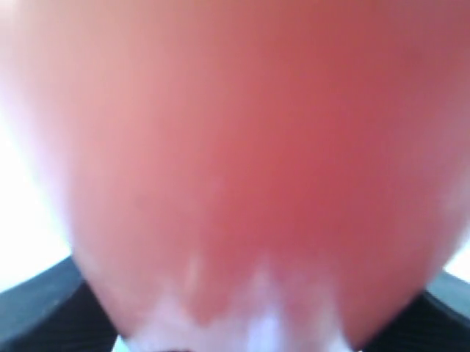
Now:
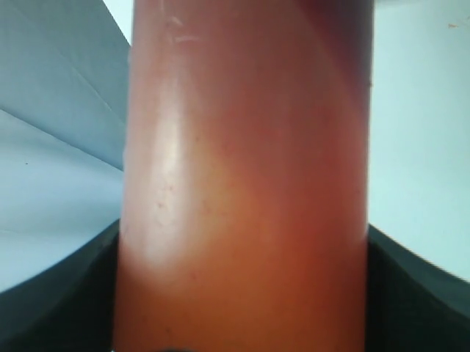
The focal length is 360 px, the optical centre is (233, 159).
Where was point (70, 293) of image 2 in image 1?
on the gripper
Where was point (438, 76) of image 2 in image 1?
out of view
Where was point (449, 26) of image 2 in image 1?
out of view
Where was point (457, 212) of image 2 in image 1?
out of view
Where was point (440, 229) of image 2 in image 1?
out of view
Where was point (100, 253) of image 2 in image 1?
on the gripper
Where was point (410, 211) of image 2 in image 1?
out of view
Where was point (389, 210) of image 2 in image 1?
out of view
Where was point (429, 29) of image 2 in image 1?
out of view
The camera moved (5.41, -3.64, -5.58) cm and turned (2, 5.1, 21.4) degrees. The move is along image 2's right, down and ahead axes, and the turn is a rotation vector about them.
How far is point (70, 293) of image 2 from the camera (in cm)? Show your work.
Same point in image 1: it moves with the camera, so can't triangulate
Depth by eye: about 7.3 cm
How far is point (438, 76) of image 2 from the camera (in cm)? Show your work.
Same point in image 1: out of view, so can't triangulate
Depth by eye: about 22.2 cm
